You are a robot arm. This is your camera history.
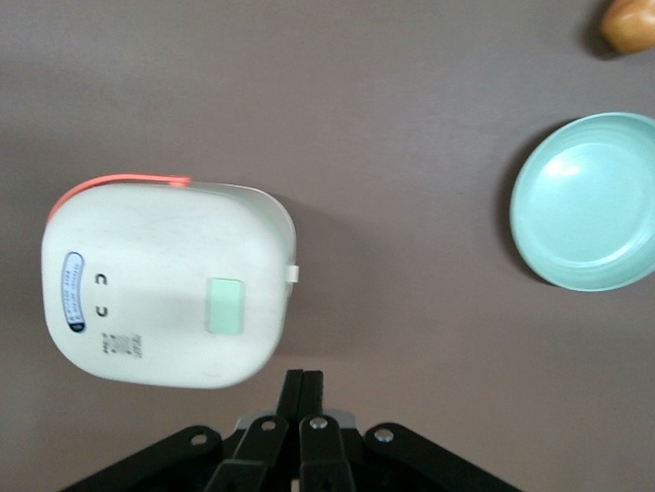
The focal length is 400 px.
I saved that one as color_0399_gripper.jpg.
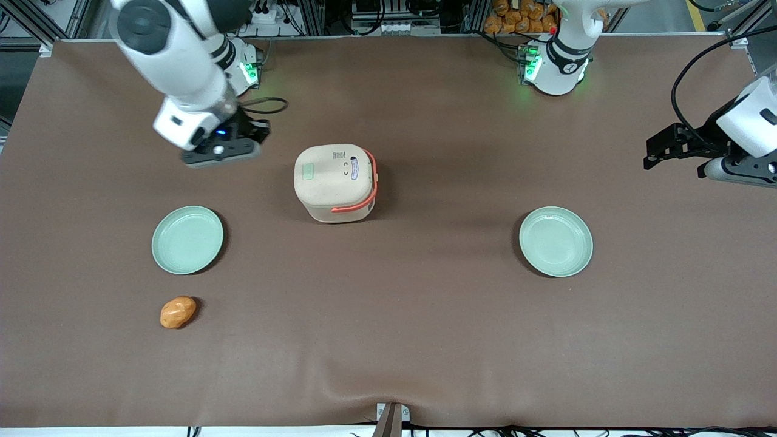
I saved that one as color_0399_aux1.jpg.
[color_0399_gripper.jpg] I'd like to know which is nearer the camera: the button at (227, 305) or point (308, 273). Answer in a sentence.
Between point (308, 273) and the button at (227, 305), the nearer to the camera turns out to be the button at (227, 305).
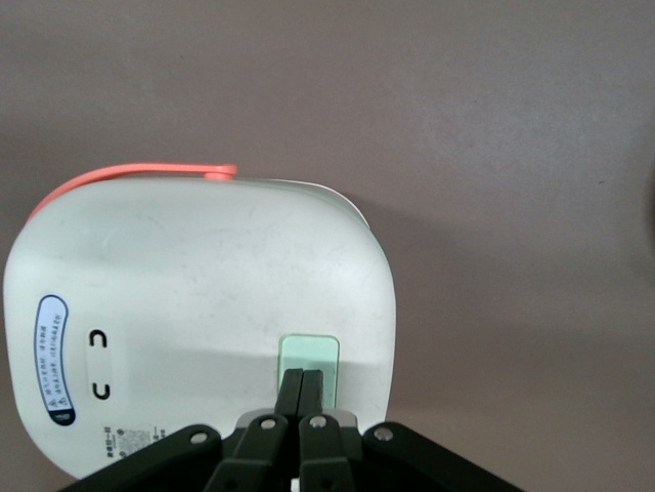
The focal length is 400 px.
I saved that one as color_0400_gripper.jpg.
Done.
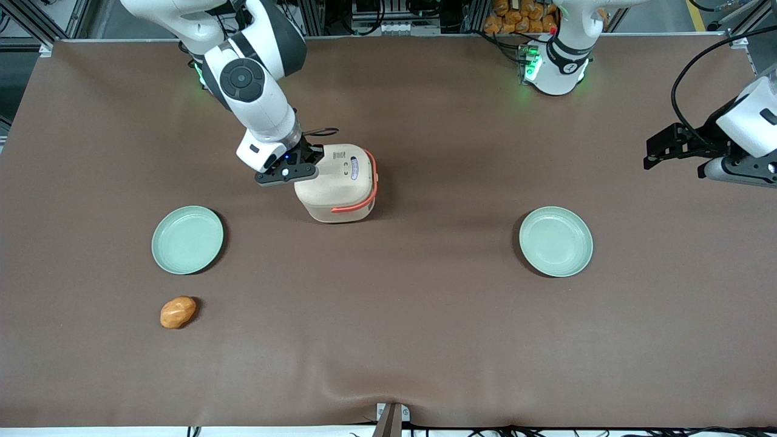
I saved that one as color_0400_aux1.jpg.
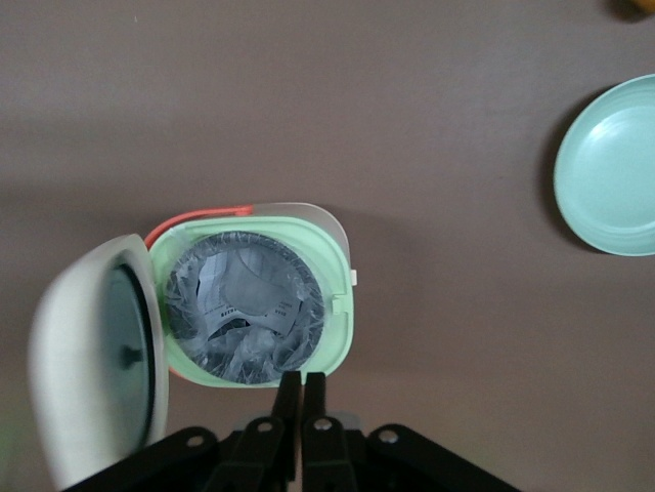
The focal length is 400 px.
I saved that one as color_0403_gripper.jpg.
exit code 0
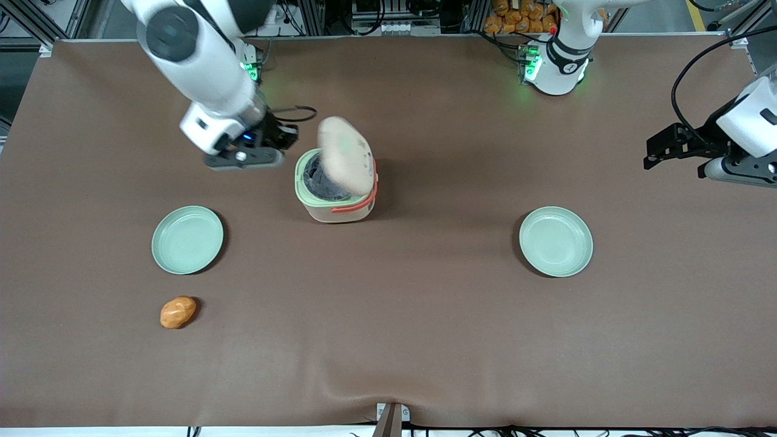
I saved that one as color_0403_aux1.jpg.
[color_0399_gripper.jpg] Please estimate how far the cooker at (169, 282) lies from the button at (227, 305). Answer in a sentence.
Measured point to point, the cooker at (169, 282) and the button at (227, 305) are 4.5 centimeters apart.
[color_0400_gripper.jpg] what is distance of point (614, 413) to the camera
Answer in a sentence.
The estimated depth of point (614, 413) from the camera is 35.7 centimeters.
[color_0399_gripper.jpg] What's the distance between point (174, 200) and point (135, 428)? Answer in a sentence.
The distance of point (174, 200) from point (135, 428) is about 38.4 centimeters.
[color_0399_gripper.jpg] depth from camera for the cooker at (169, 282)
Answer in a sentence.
The z-distance from the camera to the cooker at (169, 282) is 28.6 centimeters.
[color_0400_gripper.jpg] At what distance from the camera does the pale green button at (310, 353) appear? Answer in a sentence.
Measured from the camera, the pale green button at (310, 353) is 16.6 centimeters away.
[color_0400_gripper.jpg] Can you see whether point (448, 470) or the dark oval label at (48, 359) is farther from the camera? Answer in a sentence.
Of point (448, 470) and the dark oval label at (48, 359), the one with the larger depth is the dark oval label at (48, 359).
